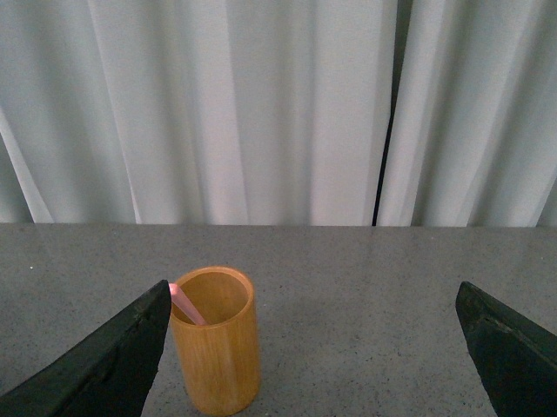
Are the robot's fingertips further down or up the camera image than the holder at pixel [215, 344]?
up
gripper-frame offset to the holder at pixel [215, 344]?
6.0cm left, 16.5cm down, 11.5cm forward
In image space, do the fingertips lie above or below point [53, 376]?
above
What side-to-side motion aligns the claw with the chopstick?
7.2cm left
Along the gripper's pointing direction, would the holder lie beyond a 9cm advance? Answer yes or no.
yes
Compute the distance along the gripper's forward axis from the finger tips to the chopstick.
about 9.7cm
